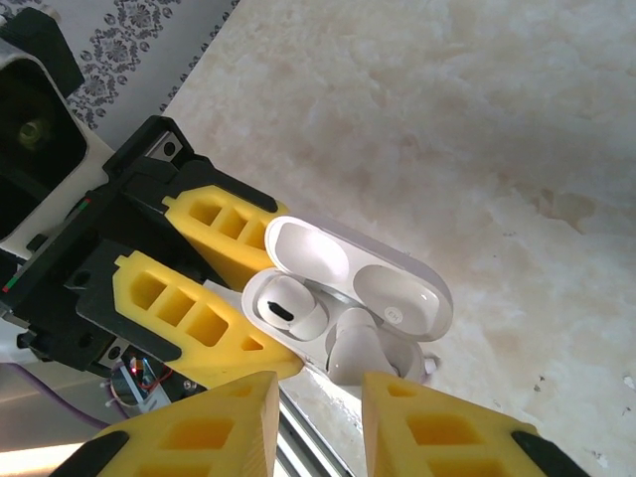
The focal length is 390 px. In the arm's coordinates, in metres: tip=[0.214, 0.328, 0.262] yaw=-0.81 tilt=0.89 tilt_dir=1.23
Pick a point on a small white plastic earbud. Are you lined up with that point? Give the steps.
Small white plastic earbud: at (285, 305)
Spot straight below the gripper: (338, 388)
Error right in the picture ≈ -0.016 m
Error up in the picture ≈ 0.022 m
Picture right, in the arm's axes = (cos(yaw), sin(yaw)) = (cos(-0.81), sin(-0.81)) = (0.689, -0.724)
Picture up, in the arm's axes = (-sin(yaw), cos(yaw)) = (0.724, 0.689)
Move = error right · picture right + error up · picture up = -0.016 · (0.689, -0.724) + 0.022 · (0.724, 0.689) = (0.005, 0.027) m
Goal = tip + move = (0.214, 0.328) + (0.005, 0.027) = (0.219, 0.355) m
Length of the move = √(0.005² + 0.027²) = 0.027 m
Lined up (within 0.02 m)? 0.027 ≥ 0.02, so no
